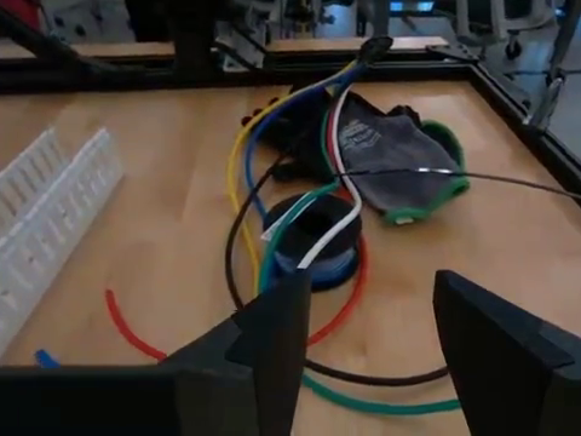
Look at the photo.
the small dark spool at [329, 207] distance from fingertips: 180mm
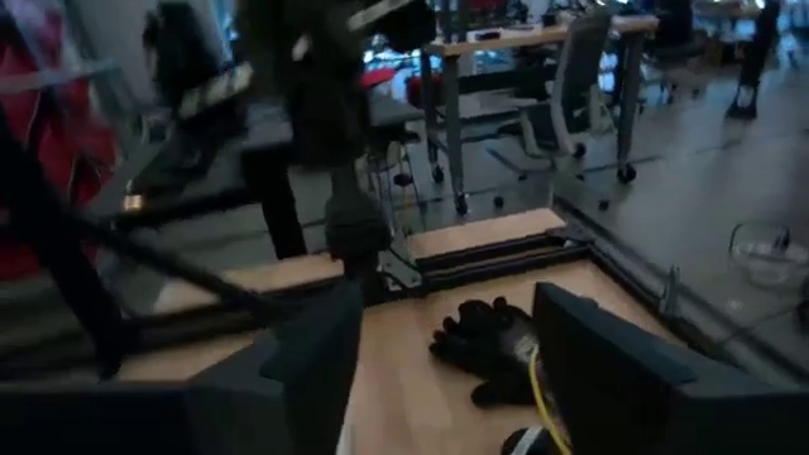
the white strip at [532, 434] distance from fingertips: 339mm
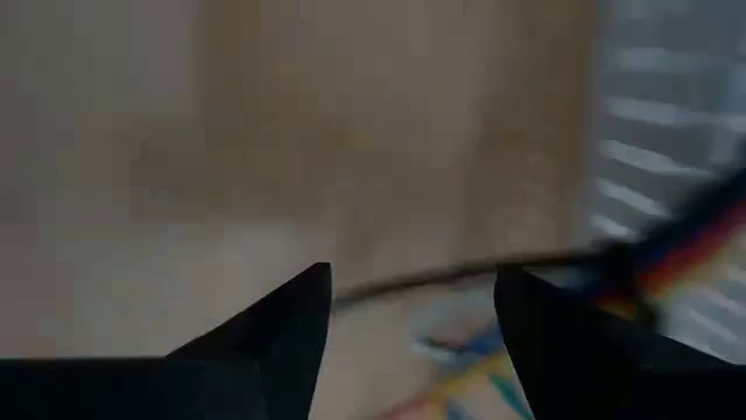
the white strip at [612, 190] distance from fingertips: 121mm
